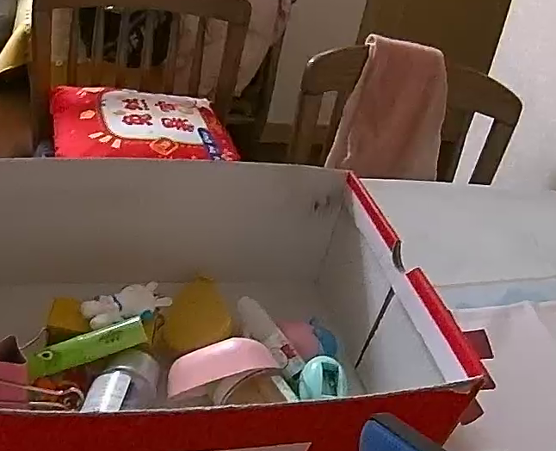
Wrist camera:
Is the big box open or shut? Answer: Open
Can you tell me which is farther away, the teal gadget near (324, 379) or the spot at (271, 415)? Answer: teal gadget near (324, 379)
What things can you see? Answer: A box of small items including a white plush toy, a green package and a teal gadget, plus wooden chairs, a cushion and a towel.
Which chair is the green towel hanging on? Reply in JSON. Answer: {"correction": "the towel is pink, not green", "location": "back of the wooden chair on the right"}
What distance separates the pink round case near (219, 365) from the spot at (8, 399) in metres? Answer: 0.126
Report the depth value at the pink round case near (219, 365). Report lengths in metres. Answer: 0.367
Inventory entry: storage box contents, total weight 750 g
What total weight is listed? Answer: 750 g
